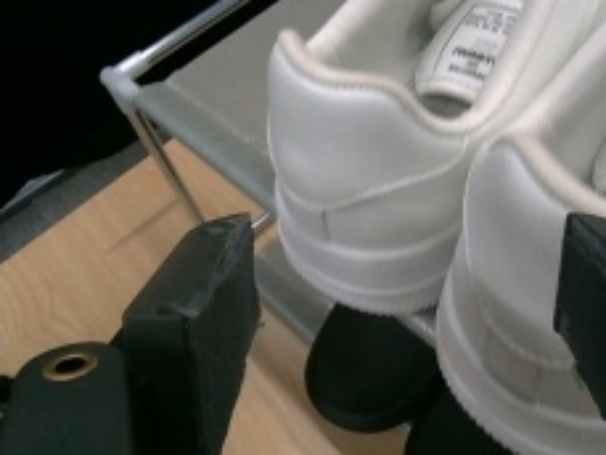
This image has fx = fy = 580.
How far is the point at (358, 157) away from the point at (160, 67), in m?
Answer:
Approximately 0.290 meters.
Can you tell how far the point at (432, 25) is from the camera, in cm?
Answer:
About 24.0 centimeters.
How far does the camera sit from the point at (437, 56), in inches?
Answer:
Somewhere near 8.8 inches.
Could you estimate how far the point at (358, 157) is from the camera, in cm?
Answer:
Its depth is about 16.0 centimeters.
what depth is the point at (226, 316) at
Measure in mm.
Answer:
Maybe 83 millimeters.
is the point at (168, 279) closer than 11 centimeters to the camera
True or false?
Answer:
true
